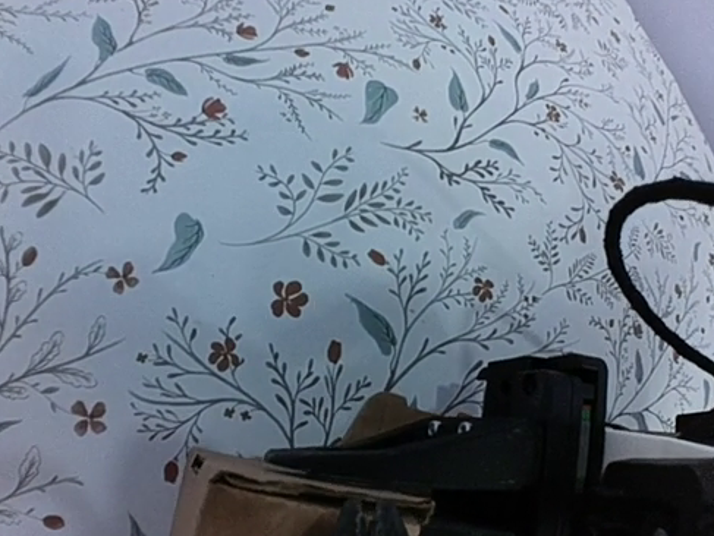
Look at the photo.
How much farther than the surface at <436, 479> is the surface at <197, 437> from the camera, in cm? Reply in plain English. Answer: I'd say 4.5cm.
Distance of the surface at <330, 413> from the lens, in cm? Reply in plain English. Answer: 20.0cm, roughly.
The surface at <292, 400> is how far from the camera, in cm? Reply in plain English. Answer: It's about 19.5cm away.
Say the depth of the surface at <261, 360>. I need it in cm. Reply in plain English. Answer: Approximately 19.4cm.
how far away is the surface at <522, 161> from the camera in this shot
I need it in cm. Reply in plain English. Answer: It's 29.7cm away.
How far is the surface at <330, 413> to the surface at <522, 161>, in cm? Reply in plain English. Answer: Looks like 19.7cm.
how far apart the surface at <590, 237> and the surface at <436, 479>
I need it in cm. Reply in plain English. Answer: Just about 23.7cm.
